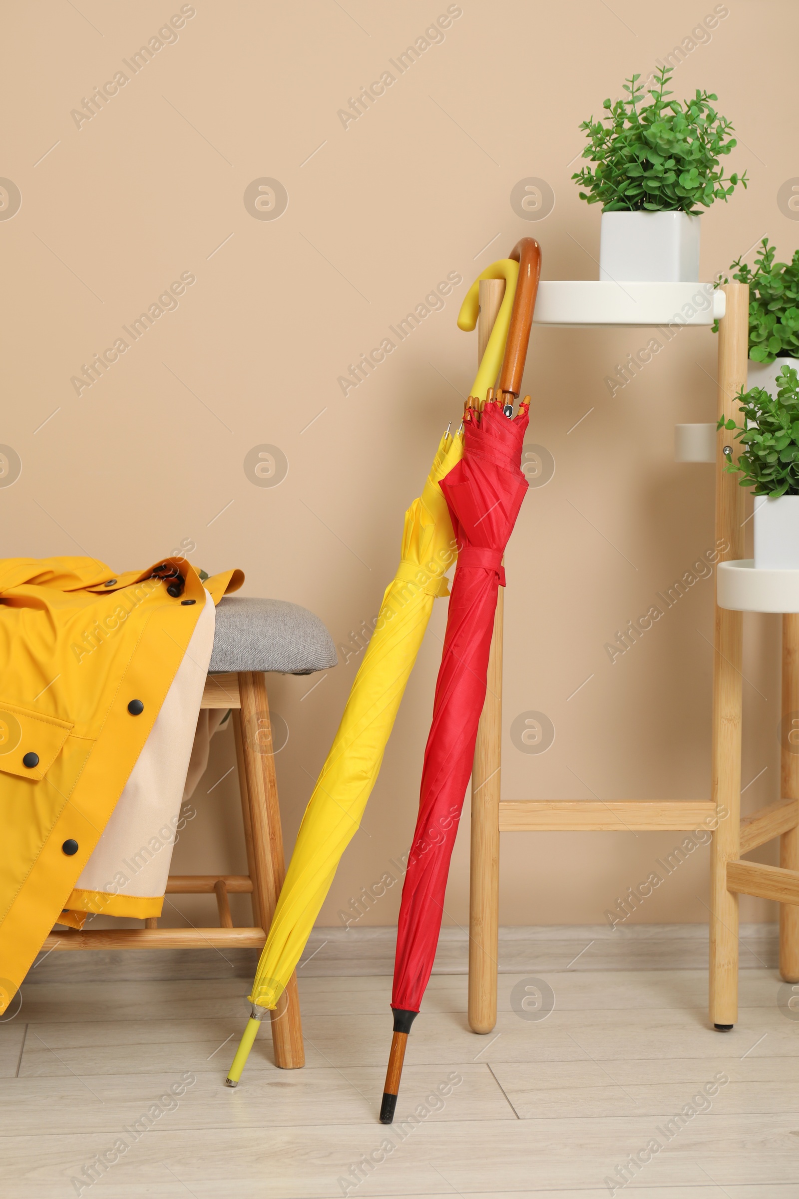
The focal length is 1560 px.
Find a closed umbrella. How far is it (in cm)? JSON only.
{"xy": [464, 664], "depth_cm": 151.2}
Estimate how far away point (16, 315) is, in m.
1.746
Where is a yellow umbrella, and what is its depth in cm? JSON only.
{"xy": [370, 697], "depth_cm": 151.7}
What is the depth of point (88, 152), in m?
1.742
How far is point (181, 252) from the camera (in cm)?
175.8
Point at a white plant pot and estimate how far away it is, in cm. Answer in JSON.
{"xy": [649, 247], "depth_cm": 155.2}
